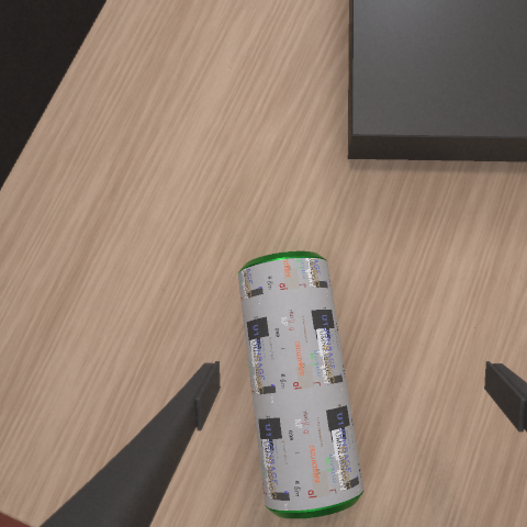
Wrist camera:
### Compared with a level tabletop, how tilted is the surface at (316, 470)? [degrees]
Approximately 8°

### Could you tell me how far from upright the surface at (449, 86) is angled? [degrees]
Approximately 90°

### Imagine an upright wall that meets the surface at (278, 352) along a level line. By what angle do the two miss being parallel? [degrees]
Approximately 73°

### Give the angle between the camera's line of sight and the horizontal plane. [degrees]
Approximately 76°

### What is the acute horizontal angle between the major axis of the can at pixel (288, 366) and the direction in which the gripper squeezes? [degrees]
Approximately 82°

